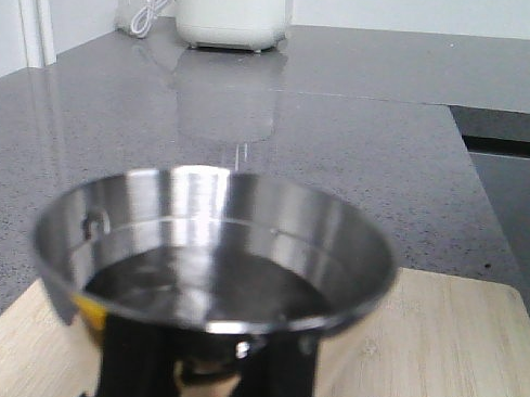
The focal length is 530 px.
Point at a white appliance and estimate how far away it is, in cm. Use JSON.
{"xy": [236, 23], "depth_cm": 93.4}
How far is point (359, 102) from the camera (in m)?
0.727
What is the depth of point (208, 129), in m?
0.622
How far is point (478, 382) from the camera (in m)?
0.258
